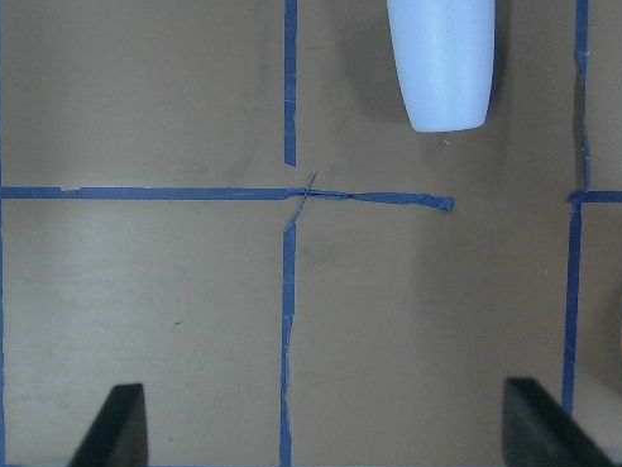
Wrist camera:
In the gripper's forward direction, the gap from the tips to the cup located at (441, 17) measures 27.1 cm.
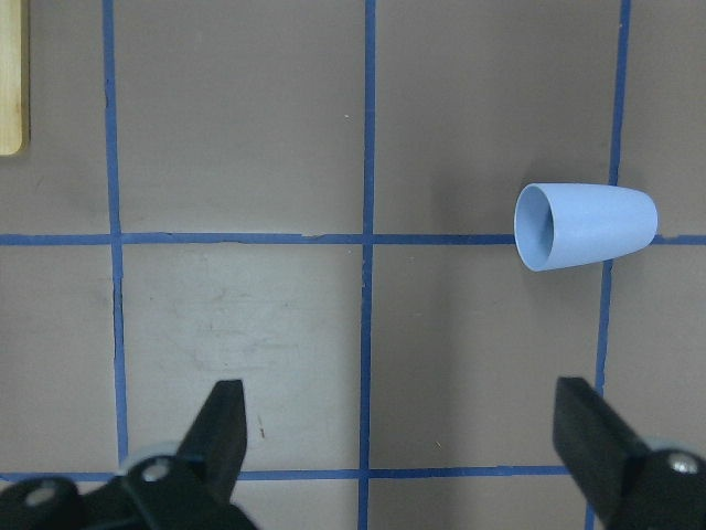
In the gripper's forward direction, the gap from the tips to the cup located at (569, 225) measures 27.8 cm.
